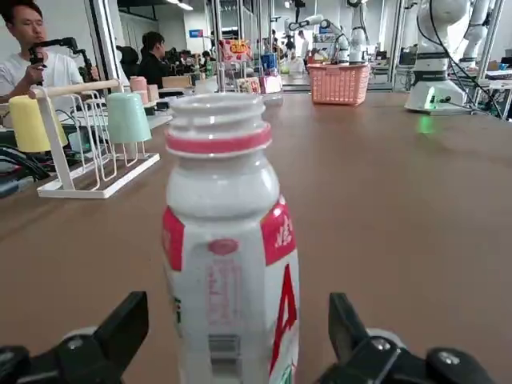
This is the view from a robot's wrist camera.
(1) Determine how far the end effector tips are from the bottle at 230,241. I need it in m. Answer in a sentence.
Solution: Measured from the fingertips, the bottle at 230,241 is 0.058 meters away.
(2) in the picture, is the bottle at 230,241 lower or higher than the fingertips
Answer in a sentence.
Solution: In the picture, the bottle at 230,241 appears higher than the fingertips.
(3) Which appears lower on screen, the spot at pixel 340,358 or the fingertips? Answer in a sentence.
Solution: In the frame, the spot at pixel 340,358 appears lower than the fingertips.
